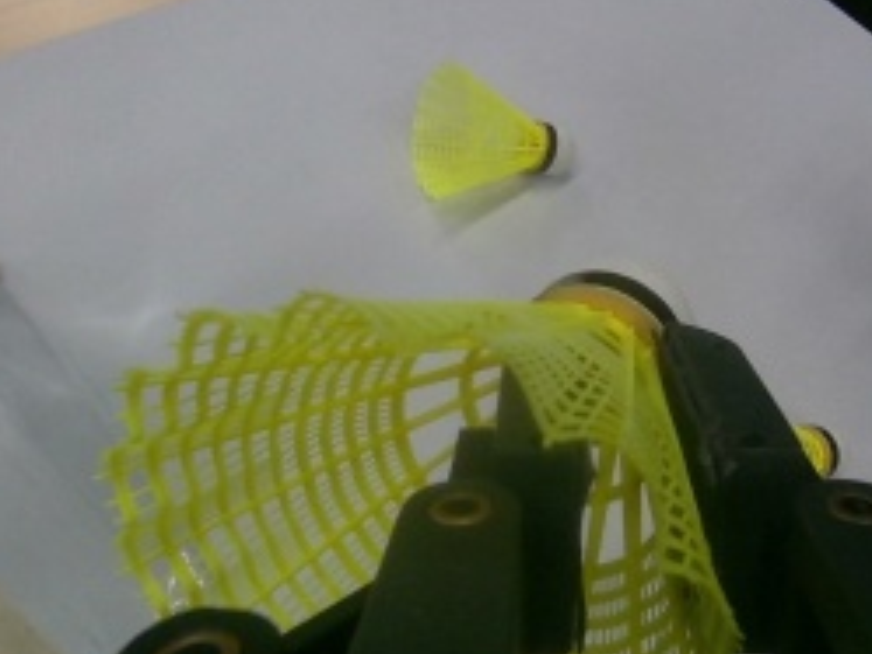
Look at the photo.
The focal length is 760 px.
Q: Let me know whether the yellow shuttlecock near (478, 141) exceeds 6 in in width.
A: nope
